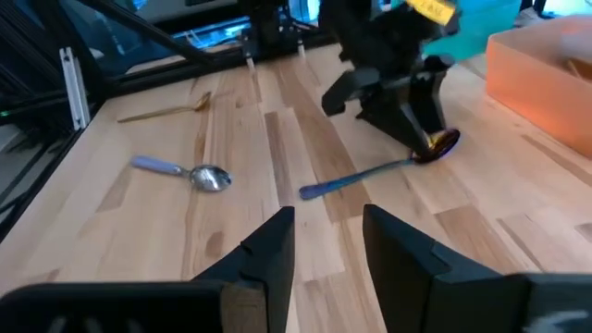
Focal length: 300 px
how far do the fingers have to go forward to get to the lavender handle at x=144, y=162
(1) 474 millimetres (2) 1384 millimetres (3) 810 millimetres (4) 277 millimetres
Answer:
4
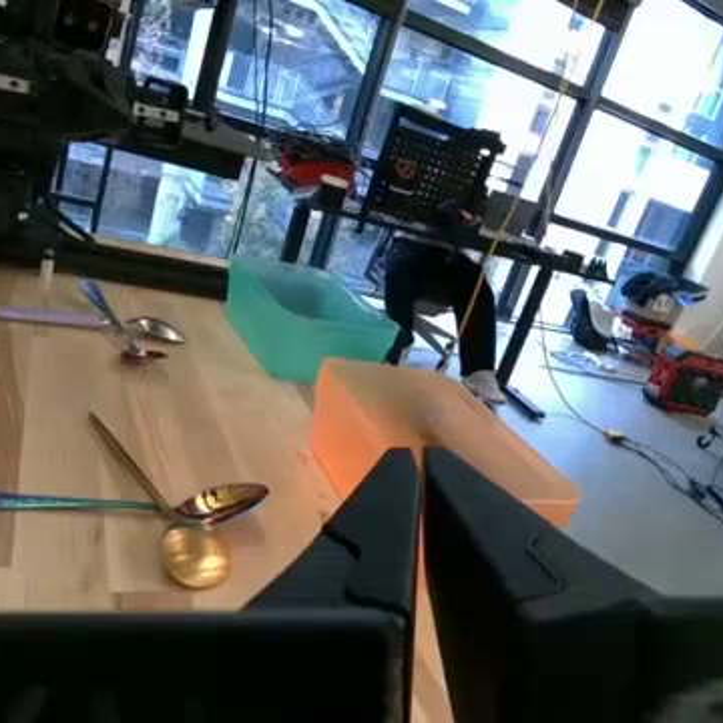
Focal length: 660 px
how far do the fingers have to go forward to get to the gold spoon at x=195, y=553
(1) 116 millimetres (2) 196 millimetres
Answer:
2
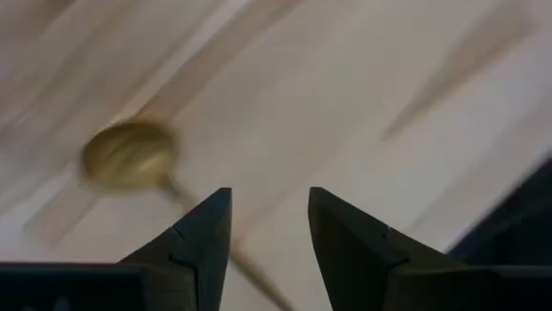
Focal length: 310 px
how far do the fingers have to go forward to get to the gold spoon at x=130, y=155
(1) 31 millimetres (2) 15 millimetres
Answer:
1
